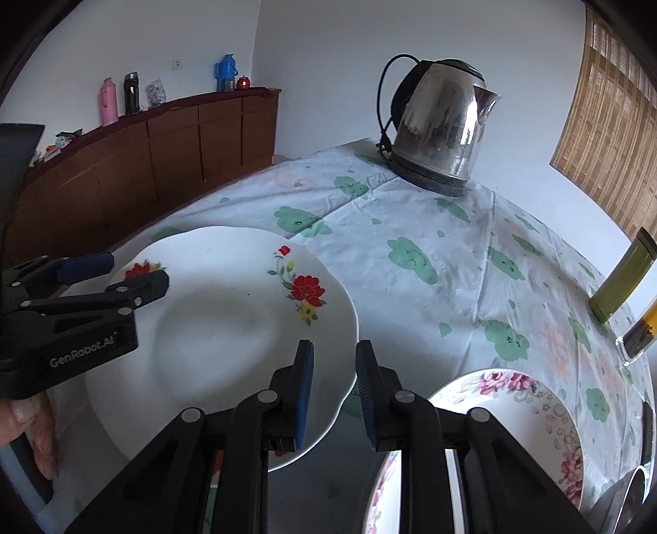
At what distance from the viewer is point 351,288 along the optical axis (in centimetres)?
20.3

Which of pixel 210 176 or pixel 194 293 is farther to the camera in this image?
pixel 210 176

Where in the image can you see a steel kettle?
[439,123]

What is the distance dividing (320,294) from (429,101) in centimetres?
38.3

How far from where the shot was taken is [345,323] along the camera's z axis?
0.494ft

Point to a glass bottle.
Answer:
(641, 333)

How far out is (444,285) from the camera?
8.84 inches

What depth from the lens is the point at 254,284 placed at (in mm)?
181

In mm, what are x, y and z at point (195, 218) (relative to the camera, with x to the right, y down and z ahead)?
(-144, -68, 235)

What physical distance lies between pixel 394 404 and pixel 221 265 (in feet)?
0.53

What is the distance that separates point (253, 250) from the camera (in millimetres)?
189

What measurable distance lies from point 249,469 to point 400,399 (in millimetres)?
51

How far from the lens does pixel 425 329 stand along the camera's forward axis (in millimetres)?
185

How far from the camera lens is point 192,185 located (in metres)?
1.61

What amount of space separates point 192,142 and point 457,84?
5.763 ft

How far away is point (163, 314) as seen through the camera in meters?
0.15

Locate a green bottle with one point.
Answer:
(620, 284)

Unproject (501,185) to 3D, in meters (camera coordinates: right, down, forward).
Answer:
(1.092, -0.625, 1.262)

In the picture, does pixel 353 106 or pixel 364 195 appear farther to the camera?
pixel 353 106

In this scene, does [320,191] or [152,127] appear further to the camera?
[152,127]
